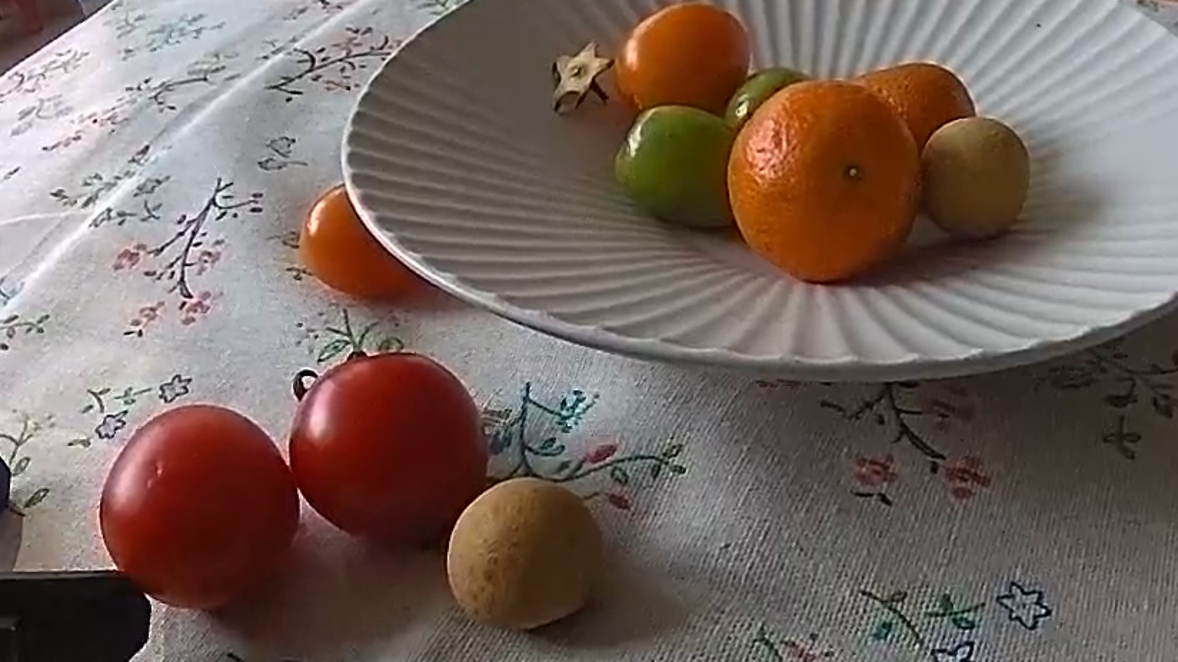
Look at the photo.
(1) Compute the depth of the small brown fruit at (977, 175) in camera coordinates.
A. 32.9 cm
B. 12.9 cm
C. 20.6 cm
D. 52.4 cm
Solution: C
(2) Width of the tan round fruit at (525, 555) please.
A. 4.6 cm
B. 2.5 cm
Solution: B
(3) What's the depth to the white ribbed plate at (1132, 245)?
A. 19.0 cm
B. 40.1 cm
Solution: A
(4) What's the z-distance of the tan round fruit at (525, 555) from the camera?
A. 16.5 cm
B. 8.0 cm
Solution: A
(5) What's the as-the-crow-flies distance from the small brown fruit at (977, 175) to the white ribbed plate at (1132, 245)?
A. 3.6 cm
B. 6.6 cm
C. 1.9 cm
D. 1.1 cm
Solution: A
